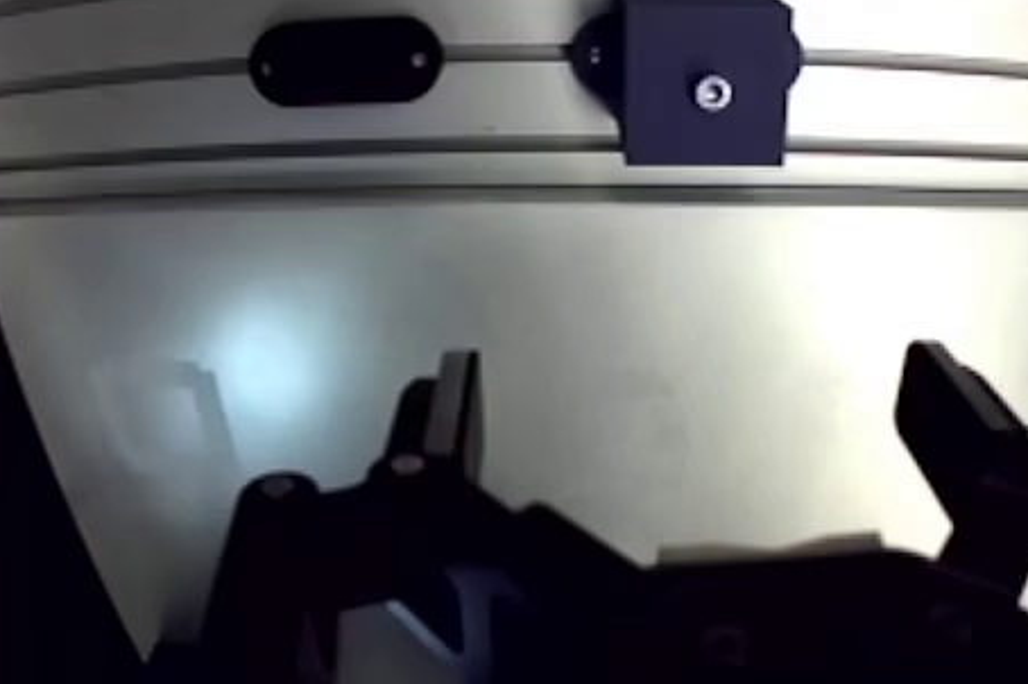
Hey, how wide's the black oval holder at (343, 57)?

Something like 4.6 centimetres.

